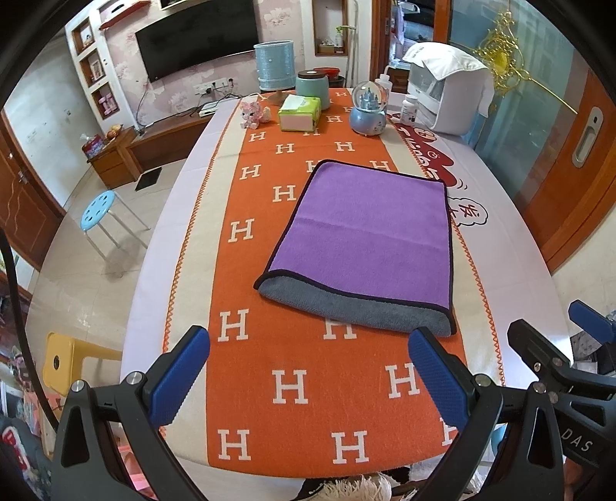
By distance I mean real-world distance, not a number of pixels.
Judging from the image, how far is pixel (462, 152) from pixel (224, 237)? 699 mm
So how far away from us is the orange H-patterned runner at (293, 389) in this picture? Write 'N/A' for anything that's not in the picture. 272 mm
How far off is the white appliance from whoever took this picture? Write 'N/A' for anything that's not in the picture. 472 mm
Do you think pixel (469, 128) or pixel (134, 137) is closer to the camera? Pixel (469, 128)
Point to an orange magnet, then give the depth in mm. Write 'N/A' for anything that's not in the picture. N/A
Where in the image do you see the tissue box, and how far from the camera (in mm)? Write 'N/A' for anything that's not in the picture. (299, 113), 547 mm
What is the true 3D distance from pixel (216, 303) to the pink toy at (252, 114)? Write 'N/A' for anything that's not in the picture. 561 mm
